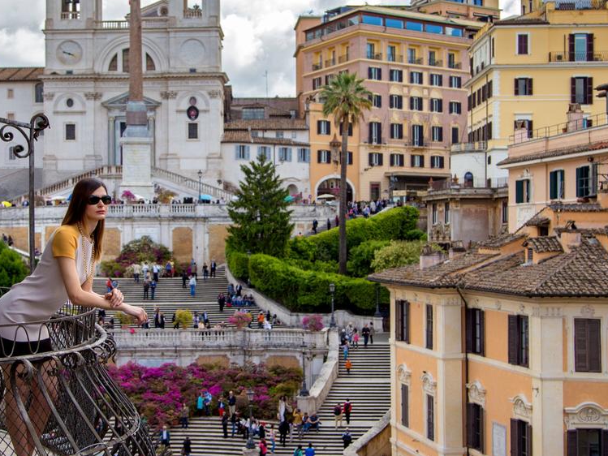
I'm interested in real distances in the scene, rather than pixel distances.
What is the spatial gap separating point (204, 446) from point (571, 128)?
66.0 ft

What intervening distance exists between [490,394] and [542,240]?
4.72m

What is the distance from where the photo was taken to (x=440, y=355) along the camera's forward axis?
97.1 feet

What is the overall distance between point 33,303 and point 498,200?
46.8 meters

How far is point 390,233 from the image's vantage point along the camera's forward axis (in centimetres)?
5947

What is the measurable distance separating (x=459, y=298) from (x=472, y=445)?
4271 mm

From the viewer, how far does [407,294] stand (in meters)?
32.6

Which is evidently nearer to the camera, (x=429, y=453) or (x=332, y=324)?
(x=429, y=453)

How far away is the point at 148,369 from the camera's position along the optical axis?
4294 centimetres

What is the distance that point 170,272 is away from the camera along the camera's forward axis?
59320 millimetres

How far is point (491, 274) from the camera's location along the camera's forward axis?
95.1ft

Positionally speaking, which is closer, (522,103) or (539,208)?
(539,208)

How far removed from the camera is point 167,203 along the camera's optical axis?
66.8 metres

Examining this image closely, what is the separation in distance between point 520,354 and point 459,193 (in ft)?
85.3

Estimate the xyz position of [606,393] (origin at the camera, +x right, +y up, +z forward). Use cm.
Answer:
(773, -421, 2567)

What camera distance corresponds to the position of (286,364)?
44350mm

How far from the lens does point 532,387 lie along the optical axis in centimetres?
2592

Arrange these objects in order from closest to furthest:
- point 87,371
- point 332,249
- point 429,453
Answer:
point 87,371 < point 429,453 < point 332,249

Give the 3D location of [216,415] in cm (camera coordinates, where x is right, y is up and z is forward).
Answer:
(-350, -745, 3967)

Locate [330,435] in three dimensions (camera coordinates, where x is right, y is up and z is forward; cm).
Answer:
(100, -780, 3758)

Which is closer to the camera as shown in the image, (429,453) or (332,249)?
(429,453)

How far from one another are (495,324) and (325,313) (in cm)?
2217

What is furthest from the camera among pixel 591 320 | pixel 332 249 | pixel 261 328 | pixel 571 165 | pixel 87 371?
pixel 332 249
